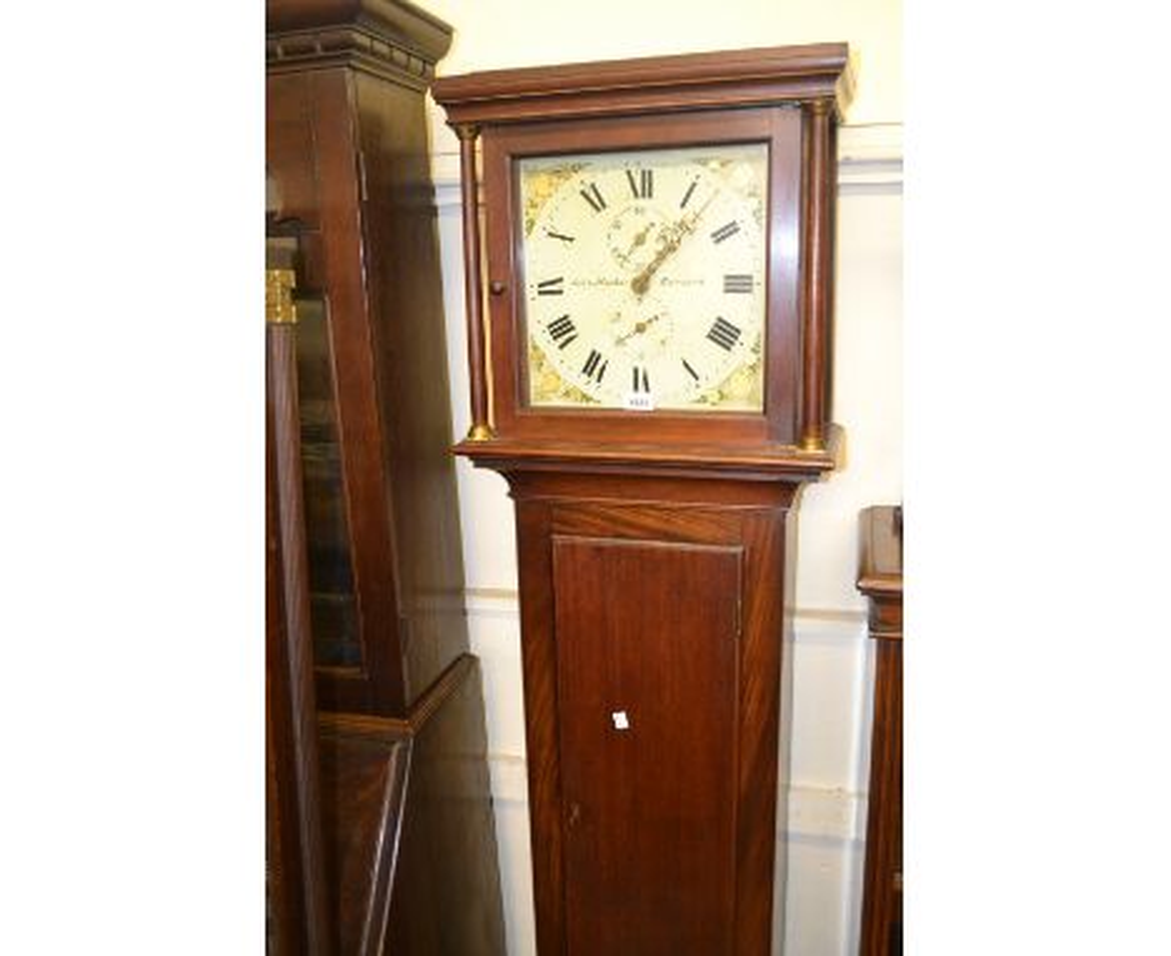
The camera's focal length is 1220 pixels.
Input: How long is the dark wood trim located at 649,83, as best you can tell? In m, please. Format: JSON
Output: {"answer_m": 0.48}
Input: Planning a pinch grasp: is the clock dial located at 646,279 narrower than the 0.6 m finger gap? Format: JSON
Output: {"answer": true}
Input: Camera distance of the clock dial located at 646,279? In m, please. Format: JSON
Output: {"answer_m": 1.51}
